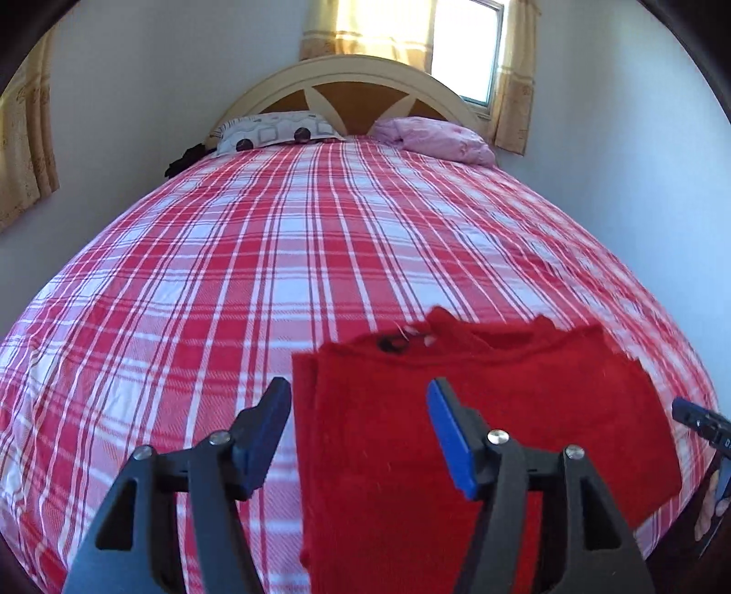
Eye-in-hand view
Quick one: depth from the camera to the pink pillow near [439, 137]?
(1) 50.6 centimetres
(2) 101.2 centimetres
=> (2)
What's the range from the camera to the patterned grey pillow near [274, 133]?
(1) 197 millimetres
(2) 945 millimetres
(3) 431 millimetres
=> (2)
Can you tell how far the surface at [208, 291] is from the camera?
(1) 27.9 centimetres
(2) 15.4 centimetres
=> (1)
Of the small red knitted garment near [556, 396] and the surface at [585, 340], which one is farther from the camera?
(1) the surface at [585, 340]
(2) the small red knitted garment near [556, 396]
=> (1)
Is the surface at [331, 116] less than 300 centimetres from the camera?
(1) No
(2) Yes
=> (2)
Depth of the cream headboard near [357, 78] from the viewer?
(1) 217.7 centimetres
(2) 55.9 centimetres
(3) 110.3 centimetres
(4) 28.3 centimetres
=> (3)
